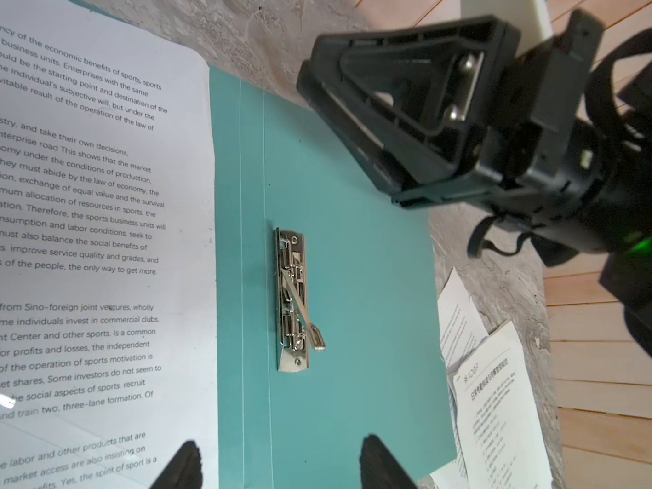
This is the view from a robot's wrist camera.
Input: Quick check: if the gripper pushes 60 millimeters straight ahead, do the fingertips go beyond the metal clip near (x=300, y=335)? Return JSON.
Output: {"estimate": false}
Input: Is the teal folder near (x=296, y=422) left of the robot's gripper in this frame? Return JSON.
Output: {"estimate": false}
Input: What camera-frame translation would place the teal folder near (x=296, y=422) exactly where the metal clip near (x=300, y=335) is (left/right, up/down, forward/back)? In mm, please. Use signs: + is right and up and forward. Return JSON.
Output: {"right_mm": 2, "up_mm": 58, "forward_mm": 3}
